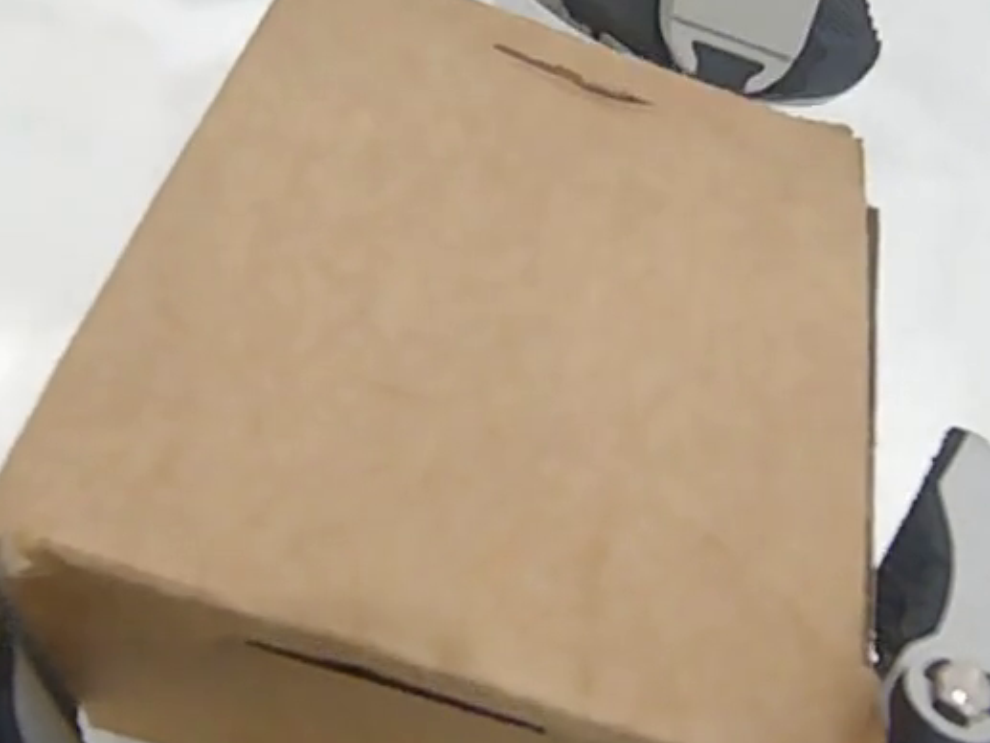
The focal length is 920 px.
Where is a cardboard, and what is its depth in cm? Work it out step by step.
Position in the image: (439, 475)
Endpoints: (102, 291), (867, 573)
Size in pixels = √((867 − 102)² + (573 − 291)²) = 815 px
Actual size ≈ 8.0 cm
Distance from the camera = focal length × actual size / size in pixels = 920 × 8.0 / 815 = 9.0 cm
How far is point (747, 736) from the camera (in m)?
0.079
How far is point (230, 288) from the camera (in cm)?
8.9
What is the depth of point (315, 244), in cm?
9.4
